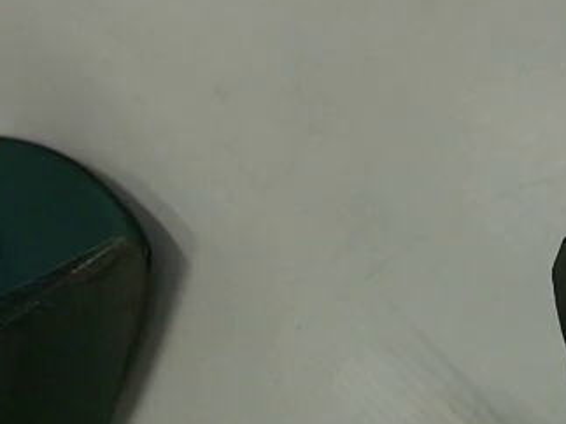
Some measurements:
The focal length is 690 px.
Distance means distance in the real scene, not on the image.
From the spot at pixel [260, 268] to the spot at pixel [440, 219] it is 10 cm.
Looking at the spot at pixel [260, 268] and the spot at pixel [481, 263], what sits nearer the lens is the spot at pixel [481, 263].
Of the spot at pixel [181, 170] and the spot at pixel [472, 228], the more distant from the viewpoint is the spot at pixel [181, 170].
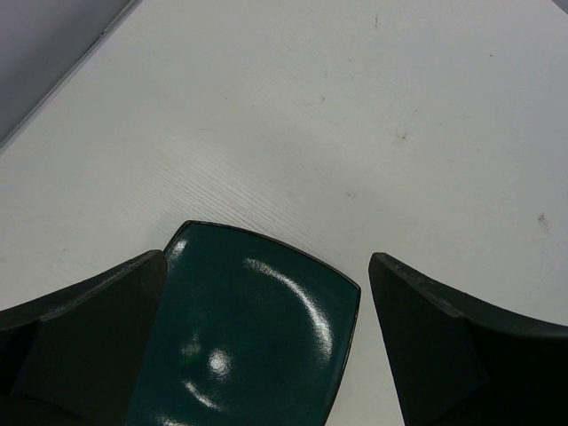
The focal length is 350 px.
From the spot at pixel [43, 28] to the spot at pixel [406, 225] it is 38 cm.
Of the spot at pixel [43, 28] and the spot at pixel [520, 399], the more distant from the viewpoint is the spot at pixel [43, 28].
